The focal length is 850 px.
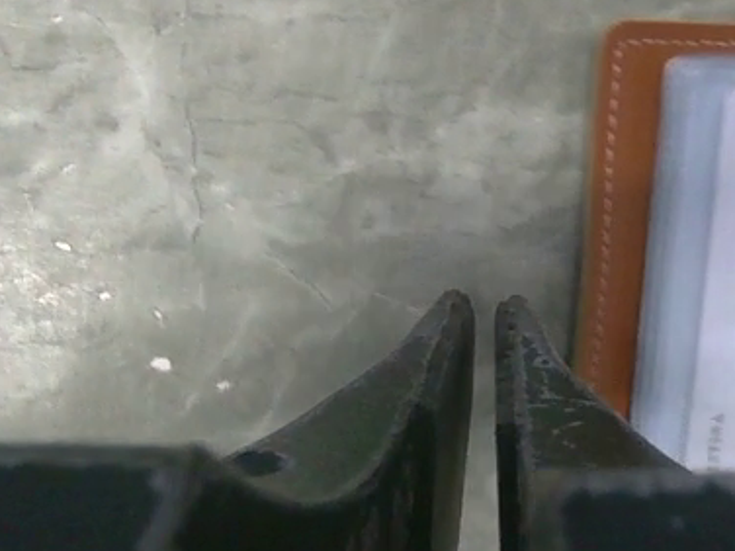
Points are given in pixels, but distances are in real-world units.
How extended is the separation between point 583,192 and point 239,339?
0.217 feet

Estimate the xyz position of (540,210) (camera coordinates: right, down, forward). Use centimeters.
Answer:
(3.2, -1.2, 15.1)

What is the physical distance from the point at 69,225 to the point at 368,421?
0.251 feet

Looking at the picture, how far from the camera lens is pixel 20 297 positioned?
14.9 cm

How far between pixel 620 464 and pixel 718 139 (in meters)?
0.082

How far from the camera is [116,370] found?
6.11 inches

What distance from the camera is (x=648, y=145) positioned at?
0.142 metres

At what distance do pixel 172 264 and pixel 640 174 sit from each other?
3.21 inches

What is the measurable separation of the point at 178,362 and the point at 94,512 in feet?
0.400

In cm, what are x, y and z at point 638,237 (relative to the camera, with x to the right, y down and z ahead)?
(4.9, -0.7, 14.7)

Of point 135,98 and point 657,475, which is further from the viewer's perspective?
point 135,98

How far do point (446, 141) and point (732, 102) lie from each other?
50 millimetres

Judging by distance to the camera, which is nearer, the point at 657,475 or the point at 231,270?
the point at 657,475

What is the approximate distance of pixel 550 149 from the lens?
0.484 ft

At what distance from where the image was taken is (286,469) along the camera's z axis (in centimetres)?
7.7

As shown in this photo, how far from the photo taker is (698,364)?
0.150 m

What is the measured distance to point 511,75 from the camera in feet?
0.467

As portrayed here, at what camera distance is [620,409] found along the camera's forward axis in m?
0.157

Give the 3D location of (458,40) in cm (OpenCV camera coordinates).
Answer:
(1.5, -4.0, 14.0)

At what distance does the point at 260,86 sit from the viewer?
0.460 ft

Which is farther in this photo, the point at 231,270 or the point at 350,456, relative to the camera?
the point at 231,270

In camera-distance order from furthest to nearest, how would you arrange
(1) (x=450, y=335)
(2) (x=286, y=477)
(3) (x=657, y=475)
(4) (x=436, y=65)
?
1. (4) (x=436, y=65)
2. (1) (x=450, y=335)
3. (2) (x=286, y=477)
4. (3) (x=657, y=475)

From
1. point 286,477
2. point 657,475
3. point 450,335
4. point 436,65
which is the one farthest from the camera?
point 436,65
